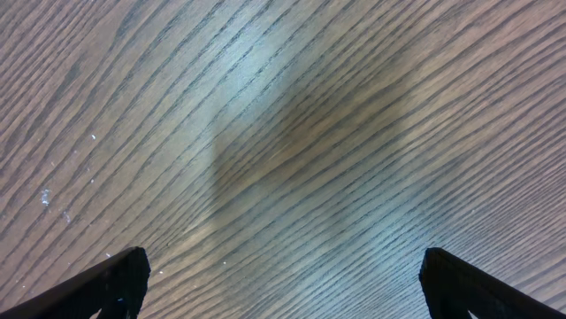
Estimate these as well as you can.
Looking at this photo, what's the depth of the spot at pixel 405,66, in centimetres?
16.4 cm.
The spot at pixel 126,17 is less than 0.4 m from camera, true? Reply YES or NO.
YES.
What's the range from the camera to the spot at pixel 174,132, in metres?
0.177 m.
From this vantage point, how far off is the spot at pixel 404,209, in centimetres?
18.3 cm.
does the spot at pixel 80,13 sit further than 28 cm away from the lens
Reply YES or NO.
NO.
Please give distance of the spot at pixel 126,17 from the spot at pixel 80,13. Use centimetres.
2.7 cm.
